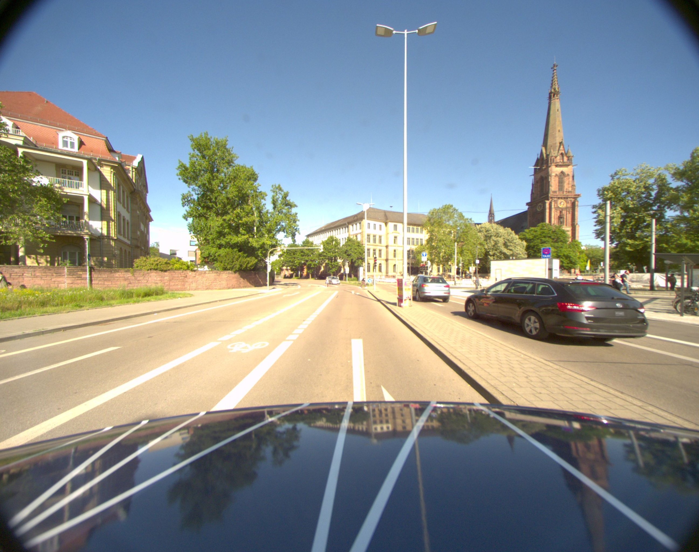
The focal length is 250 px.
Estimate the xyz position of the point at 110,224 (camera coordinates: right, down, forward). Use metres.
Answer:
(-29.15, -6.61, 29.74)

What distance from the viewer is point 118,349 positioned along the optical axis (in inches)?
241

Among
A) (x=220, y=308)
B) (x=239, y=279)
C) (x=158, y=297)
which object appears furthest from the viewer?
(x=239, y=279)

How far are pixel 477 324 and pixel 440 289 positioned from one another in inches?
218

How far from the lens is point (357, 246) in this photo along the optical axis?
68005mm

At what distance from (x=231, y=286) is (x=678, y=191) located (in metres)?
71.7

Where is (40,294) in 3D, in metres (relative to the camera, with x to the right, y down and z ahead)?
(-15.08, 0.78, 11.91)

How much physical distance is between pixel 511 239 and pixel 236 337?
7240 centimetres

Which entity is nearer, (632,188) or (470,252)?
(632,188)

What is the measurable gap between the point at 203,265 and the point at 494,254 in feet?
246

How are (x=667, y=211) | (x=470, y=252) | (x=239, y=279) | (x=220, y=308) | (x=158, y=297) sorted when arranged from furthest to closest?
1. (x=470, y=252)
2. (x=667, y=211)
3. (x=239, y=279)
4. (x=158, y=297)
5. (x=220, y=308)

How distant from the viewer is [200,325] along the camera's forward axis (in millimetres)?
9066

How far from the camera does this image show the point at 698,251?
33.2 meters

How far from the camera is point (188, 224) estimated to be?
34.1 metres

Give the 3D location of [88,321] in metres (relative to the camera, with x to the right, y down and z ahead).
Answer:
(-10.17, 1.67, 9.50)

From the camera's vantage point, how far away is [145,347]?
6.28 metres

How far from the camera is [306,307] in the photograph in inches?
532

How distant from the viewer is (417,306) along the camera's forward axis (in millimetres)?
13072

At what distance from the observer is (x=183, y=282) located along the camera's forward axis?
25467 millimetres

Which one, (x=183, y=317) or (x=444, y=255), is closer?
(x=183, y=317)

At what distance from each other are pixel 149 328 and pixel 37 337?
102 inches

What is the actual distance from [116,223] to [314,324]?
3610 centimetres

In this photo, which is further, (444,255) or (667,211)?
(444,255)
